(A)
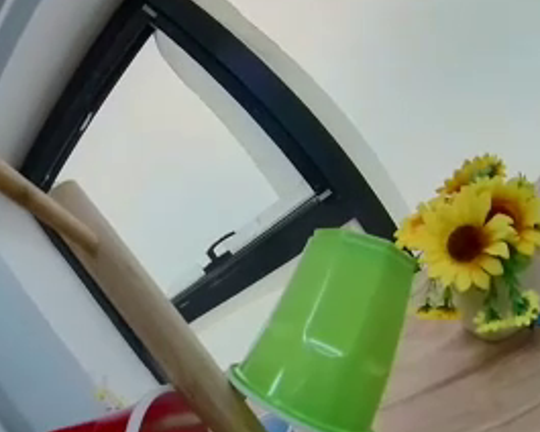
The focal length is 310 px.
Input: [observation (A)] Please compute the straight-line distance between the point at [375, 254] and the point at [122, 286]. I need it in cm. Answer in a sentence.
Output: In the real scene, the point at [375, 254] and the point at [122, 286] are separated by 10.5 cm, point to point.
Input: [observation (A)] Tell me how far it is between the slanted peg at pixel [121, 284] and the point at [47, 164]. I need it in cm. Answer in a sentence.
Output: The segment joining the slanted peg at pixel [121, 284] and the point at [47, 164] has a length of 119.1 cm.
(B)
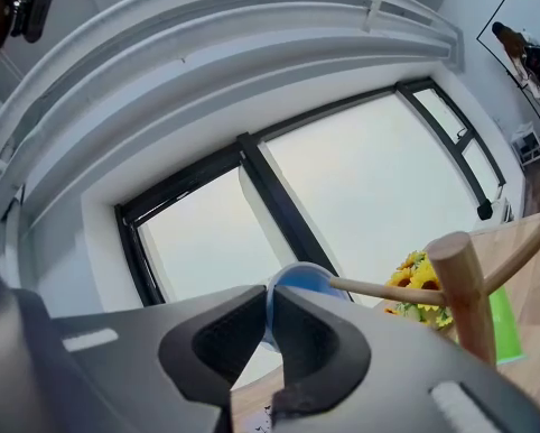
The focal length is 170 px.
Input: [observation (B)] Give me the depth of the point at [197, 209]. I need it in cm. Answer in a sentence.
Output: The camera sees the point at [197, 209] at a depth of 93.9 cm.
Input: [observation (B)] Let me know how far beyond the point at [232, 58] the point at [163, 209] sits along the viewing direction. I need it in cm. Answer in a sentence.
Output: Along the optical axis, the point at [163, 209] is offset behind the point at [232, 58] by 22.7 cm.
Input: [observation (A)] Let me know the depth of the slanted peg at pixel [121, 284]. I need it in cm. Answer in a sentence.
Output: Seen from the camera, the slanted peg at pixel [121, 284] lies at a depth of 11.2 cm.
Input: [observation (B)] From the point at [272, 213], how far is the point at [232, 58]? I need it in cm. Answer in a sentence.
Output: The Euclidean distance from the point at [272, 213] to the point at [232, 58] measures 86.8 cm.
